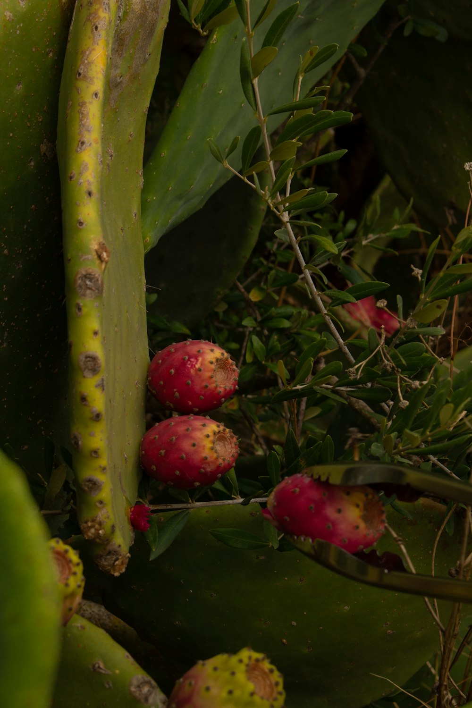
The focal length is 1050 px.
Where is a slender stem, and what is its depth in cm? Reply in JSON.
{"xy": [206, 503], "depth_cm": 69.7}
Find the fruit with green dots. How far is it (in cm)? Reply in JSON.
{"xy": [188, 451], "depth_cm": 66.1}
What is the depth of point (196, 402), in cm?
70.3
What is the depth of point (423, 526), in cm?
72.4
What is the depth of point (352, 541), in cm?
58.3
